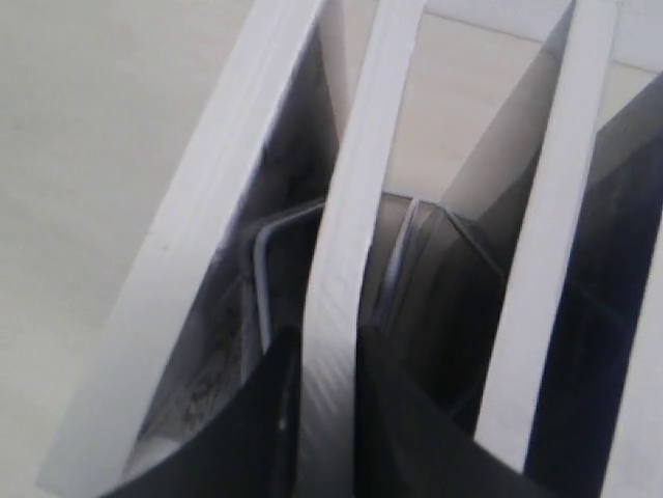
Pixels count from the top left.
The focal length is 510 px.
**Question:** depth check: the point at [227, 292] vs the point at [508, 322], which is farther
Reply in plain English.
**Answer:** The point at [227, 292] is the more distant one.

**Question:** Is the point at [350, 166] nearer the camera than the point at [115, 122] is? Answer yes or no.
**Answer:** Yes.

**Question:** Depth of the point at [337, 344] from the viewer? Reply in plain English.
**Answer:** Estimated at 10.5 centimetres.

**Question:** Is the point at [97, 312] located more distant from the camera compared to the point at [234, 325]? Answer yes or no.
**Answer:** Yes.

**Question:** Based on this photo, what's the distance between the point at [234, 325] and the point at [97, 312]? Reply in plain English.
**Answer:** I'd say 22.1 centimetres.

